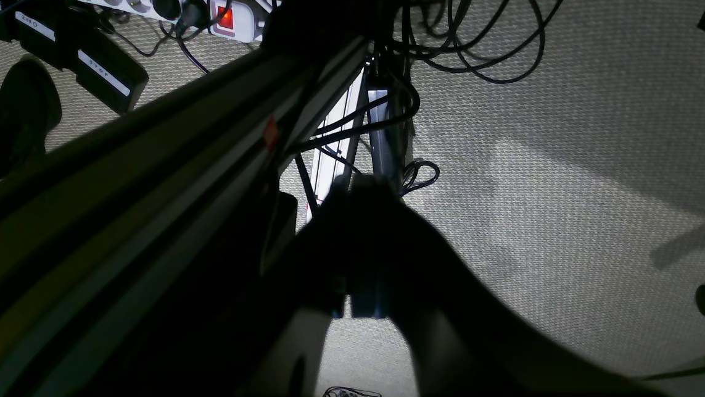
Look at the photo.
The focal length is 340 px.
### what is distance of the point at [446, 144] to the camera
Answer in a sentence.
The distance from the camera to the point at [446, 144] is 0.599 meters.

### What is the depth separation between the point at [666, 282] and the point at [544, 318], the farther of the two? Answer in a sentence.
The depth of the point at [544, 318] minus the depth of the point at [666, 282] comes out to 0.133 meters.

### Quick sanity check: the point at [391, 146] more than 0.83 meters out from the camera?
Nope.

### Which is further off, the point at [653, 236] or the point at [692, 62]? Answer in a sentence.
As for the point at [653, 236] and the point at [692, 62], the farther away is the point at [653, 236].

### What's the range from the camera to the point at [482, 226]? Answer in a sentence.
The point at [482, 226] appears at a camera distance of 0.684 meters.

